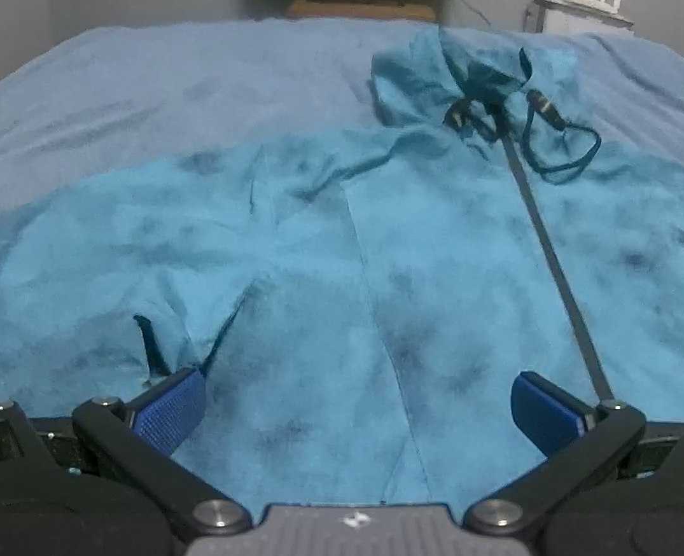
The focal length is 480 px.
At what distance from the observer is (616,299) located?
1.159 feet

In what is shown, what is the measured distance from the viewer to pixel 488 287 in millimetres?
362

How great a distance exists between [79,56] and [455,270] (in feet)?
2.788

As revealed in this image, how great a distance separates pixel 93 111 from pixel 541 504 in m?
0.672

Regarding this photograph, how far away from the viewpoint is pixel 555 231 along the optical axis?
41.4 centimetres

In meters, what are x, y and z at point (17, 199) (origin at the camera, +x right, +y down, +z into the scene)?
(-0.339, -0.079, 0.402)

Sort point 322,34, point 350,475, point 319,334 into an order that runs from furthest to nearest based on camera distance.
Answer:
point 322,34 → point 319,334 → point 350,475

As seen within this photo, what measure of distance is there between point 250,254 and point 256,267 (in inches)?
0.53

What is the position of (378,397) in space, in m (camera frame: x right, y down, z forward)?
(0.022, 0.073, 0.280)

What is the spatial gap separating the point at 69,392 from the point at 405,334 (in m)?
0.218

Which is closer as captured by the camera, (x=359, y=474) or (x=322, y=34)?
(x=359, y=474)

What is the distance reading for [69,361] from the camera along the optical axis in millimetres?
180

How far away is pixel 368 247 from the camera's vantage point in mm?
370

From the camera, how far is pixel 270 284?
0.316 meters

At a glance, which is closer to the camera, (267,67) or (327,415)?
(327,415)

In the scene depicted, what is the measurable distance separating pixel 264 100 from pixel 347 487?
507mm

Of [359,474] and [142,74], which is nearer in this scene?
[359,474]

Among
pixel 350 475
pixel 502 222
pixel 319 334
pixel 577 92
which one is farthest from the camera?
pixel 577 92

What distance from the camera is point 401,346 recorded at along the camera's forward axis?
31.4 cm

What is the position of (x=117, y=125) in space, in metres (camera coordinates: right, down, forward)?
(-0.283, -0.189, 0.521)

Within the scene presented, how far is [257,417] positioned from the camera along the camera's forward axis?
0.817 feet

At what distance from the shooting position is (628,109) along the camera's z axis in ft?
2.153

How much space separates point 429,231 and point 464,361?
13.0 centimetres
